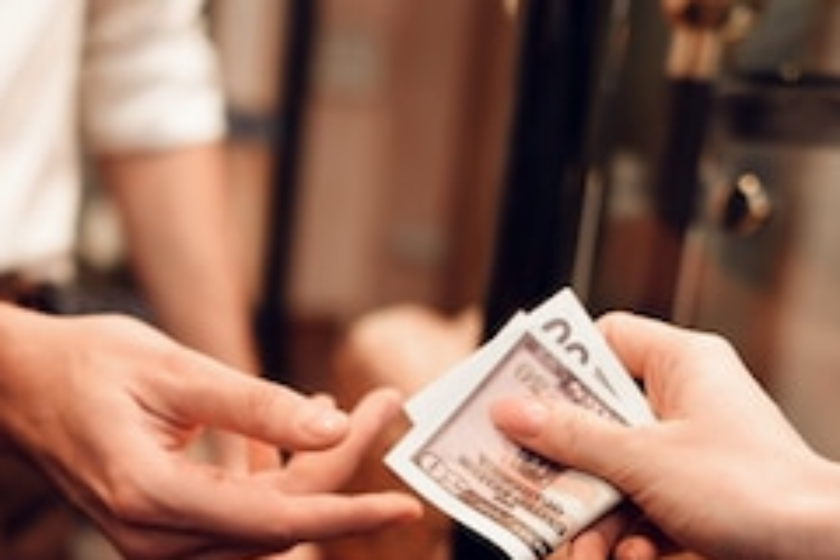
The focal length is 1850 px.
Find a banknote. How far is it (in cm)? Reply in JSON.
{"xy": [495, 460], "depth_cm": 63.7}
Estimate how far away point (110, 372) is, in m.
0.672
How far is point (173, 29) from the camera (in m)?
1.224
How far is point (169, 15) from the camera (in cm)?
122.2
